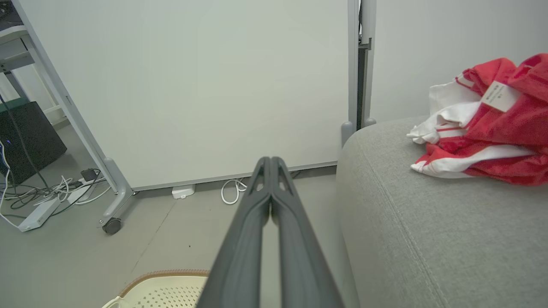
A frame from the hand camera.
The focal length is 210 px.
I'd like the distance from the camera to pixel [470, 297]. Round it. Approx. 0.17 meters.
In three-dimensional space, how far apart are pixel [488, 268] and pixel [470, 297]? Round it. Approx. 0.03 meters.
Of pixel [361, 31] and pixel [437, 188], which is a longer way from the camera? Pixel [361, 31].
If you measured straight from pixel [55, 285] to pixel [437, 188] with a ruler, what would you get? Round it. Approx. 1.08 meters.
